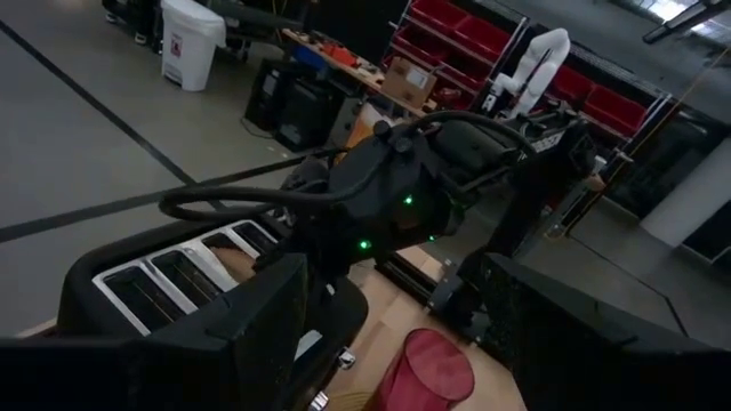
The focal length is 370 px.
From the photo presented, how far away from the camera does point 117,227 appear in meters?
1.65

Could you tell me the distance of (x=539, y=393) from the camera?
0.261 feet

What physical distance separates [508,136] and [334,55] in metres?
2.95

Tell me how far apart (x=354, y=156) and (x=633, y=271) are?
5.06m

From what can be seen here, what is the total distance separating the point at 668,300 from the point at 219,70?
5.38 m

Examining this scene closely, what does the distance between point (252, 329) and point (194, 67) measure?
344.9cm

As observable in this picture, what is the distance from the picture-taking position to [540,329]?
0.08 metres

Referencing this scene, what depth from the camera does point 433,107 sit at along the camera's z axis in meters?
2.84

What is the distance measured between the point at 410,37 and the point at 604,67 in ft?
6.64

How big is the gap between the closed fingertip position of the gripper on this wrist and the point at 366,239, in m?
0.21

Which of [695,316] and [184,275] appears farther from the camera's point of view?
[695,316]

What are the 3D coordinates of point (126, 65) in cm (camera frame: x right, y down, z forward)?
(-196.7, -116.6, 297.9)

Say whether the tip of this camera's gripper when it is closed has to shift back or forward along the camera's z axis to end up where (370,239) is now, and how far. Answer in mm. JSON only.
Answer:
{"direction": "forward", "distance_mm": 209}

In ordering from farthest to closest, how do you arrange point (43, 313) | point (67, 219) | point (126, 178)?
1. point (126, 178)
2. point (67, 219)
3. point (43, 313)

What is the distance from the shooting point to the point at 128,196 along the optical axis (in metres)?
1.83

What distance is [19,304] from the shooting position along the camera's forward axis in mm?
1226

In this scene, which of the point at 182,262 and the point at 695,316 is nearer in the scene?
the point at 182,262

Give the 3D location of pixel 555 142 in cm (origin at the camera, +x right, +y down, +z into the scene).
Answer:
(20.9, -7.4, 40.9)

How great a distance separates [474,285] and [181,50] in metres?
3.10

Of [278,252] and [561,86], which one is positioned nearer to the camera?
[278,252]

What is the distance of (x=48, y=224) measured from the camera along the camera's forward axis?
1.51m

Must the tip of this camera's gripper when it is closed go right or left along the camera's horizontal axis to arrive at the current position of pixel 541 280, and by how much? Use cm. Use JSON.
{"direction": "right", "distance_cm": 3.0}

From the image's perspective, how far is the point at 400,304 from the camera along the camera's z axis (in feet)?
2.37

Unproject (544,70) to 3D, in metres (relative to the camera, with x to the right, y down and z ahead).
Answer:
(1.083, -0.851, 2.254)

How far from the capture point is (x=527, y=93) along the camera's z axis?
7.816 feet

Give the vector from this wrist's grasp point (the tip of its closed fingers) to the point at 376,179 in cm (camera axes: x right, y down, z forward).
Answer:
(-0.4, -4.0, 16.5)

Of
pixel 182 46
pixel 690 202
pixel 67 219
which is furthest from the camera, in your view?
pixel 690 202
